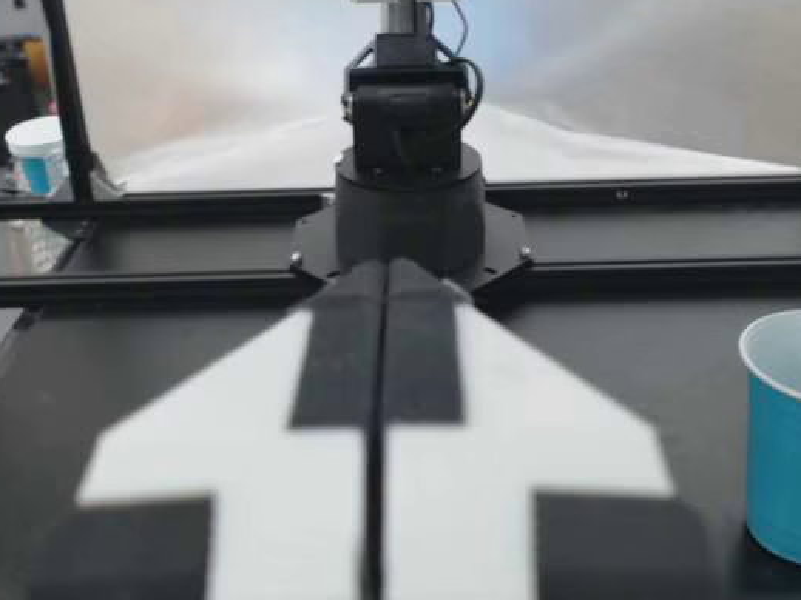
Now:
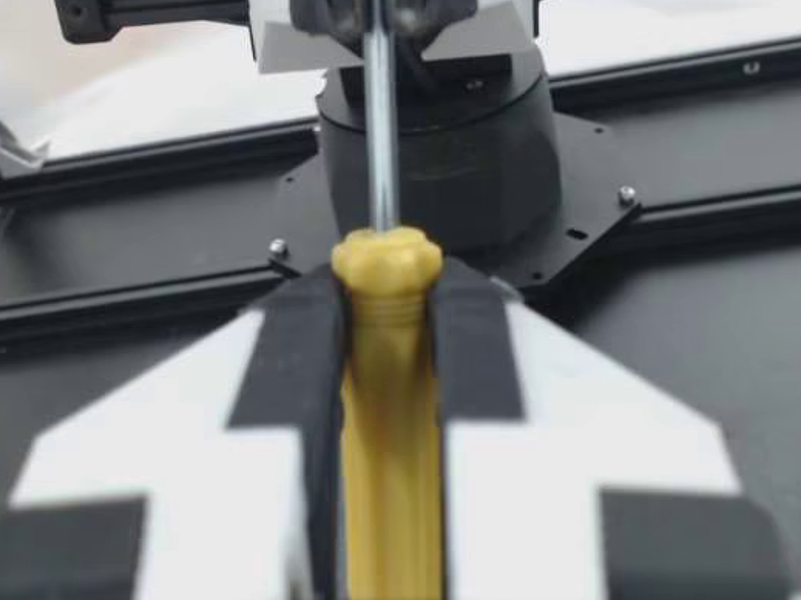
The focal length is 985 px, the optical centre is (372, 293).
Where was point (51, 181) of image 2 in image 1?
[128, 207]
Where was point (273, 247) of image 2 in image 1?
[293, 257]
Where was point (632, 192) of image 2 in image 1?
[528, 250]
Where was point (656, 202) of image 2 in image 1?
[543, 261]
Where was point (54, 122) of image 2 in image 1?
[133, 168]
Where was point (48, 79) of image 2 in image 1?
[136, 136]
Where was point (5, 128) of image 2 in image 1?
[101, 166]
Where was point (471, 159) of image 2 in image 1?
[429, 212]
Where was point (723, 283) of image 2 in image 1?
[577, 311]
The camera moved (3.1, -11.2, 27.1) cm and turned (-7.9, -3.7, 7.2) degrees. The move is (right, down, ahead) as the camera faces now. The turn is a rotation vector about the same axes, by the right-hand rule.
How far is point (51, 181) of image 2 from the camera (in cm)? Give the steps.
Match in image 1: (128, 207)
Lens distortion: small
Without the rotation = (128, 207) rotated by (7.9, 3.7, -7.2) degrees = (173, 98)
Shift in x = 173 − 51 = 122 px
Pixels from centre = 173 − 372 = -199 px
Depth = (focal length × move right − pixels from centre × move ahead) / shift = (985 × 3.1 − (-199) × 27.1) / 122 = (3053.5 − (-5392.9)) / 122 = 8446.4 / 122 = 69.2 cm
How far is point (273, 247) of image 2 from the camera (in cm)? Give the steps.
Match in image 1: (293, 257)
Lens distortion: small
Without the rotation = (293, 257) rotated by (7.9, 3.7, -7.2) degrees = (344, 126)
Shift in y = 126 − 247 = -121 px
Pixels from centre = 126 − 293 = -167 px
Depth = (focal length × move down − pixels from centre × move ahead) / shift = (985 × (-11.2) − (-167) × 27.1) / (-121) = (-11032 − (-4525.7)) / (-121) = -6506.3 / (-121) = 53.8 cm
